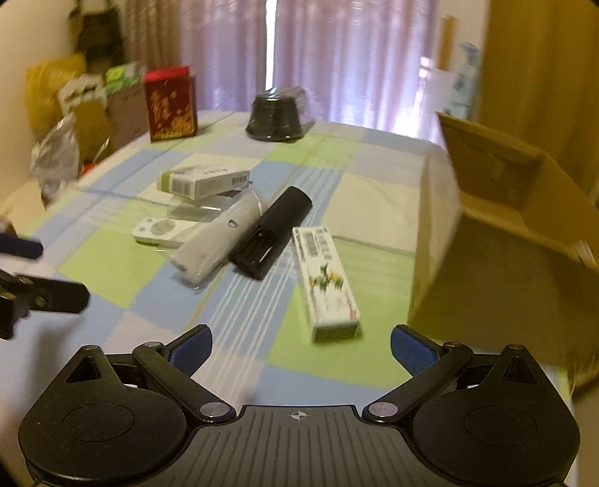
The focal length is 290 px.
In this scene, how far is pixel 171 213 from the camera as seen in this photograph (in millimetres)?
345

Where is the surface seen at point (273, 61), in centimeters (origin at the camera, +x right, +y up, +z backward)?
(-14.0, 98.3, -132.4)

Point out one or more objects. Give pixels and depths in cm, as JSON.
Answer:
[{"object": "dark domed container", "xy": [276, 115], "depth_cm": 53.7}, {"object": "black remote", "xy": [272, 232], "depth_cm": 30.5}, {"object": "white remote", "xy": [161, 230], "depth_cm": 30.8}, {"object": "open cardboard box", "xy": [510, 230], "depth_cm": 14.2}, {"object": "red gift box", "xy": [170, 103], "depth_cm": 51.1}, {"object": "long white carton", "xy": [324, 284], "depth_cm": 24.0}]

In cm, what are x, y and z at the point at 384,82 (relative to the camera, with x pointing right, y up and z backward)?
(42.7, 82.0, -124.8)

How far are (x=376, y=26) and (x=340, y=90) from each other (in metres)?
0.412

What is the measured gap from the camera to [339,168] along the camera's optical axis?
472 millimetres

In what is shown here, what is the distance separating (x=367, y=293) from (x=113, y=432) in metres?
0.251

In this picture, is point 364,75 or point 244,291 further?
point 364,75

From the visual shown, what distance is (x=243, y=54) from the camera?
1.313m

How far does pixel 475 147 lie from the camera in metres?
0.386

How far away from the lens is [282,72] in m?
1.358

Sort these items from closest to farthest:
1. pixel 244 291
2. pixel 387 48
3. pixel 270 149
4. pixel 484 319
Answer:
pixel 484 319
pixel 244 291
pixel 270 149
pixel 387 48

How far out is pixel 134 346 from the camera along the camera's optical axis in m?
0.206

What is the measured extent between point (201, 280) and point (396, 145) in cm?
50.8

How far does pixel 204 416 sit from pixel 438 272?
0.583 feet

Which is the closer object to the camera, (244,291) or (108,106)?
(244,291)

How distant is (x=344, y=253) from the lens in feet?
1.021

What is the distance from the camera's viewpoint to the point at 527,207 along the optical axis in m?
0.386
